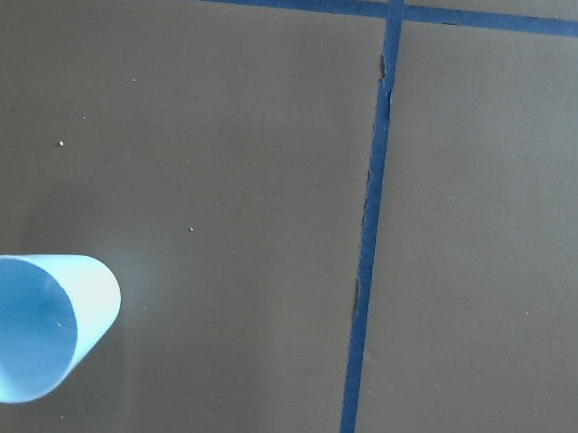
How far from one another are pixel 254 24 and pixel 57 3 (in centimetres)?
13.4

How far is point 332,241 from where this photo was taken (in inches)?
13.10

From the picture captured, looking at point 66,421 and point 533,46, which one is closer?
point 533,46

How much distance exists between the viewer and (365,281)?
0.333 meters

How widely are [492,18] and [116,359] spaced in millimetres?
338

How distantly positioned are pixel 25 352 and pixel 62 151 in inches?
5.16

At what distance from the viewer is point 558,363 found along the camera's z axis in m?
0.329

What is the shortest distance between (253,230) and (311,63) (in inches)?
4.64

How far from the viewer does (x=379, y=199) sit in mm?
330

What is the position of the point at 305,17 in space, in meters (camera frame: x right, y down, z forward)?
(0.011, -0.131, 0.327)

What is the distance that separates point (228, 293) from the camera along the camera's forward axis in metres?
0.338

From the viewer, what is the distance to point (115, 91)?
336 millimetres

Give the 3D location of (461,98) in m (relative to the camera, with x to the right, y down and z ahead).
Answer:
(0.113, -0.077, 0.324)

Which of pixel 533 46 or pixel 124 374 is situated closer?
pixel 533 46

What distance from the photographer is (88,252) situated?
1.123 feet

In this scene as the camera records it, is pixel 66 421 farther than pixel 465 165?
Yes

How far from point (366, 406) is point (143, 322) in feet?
0.528

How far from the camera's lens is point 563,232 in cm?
32.4

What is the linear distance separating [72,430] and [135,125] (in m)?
0.214

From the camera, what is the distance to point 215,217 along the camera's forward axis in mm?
336

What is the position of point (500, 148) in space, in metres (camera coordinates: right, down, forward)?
(0.138, -0.045, 0.324)
